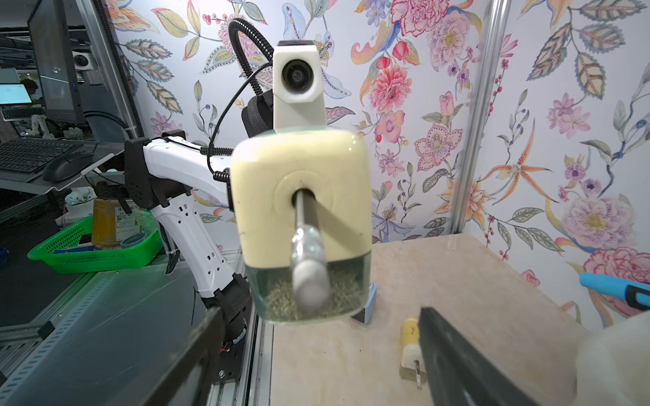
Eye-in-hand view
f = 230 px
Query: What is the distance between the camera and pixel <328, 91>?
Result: Pixel <328, 91> sits about 69.1 cm away.
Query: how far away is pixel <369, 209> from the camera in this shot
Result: I'd estimate 9.6 cm.
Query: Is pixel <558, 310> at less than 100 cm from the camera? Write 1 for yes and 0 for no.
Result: 1
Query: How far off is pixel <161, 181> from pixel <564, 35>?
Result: Roughly 88.9 cm in a straight line.
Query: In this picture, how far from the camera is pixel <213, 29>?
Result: 58.6 cm, roughly.
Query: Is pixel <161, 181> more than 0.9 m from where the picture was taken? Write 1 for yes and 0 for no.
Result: 0
